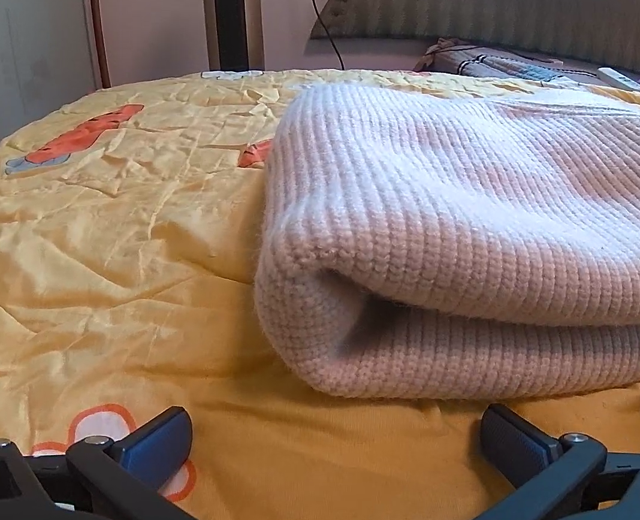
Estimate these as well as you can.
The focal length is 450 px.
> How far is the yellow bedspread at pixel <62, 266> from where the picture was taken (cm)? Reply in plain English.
The yellow bedspread at pixel <62, 266> sits 22.0cm from the camera.
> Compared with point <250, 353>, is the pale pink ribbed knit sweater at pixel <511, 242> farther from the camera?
No
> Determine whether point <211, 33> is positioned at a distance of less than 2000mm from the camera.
Yes
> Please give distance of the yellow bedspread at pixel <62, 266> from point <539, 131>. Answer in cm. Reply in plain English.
distance from the yellow bedspread at pixel <62, 266> to point <539, 131> is roughly 26.7cm
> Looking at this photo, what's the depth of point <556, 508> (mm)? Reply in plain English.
Point <556, 508> lies at roughly 63mm from the camera.
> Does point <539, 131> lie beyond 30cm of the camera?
No
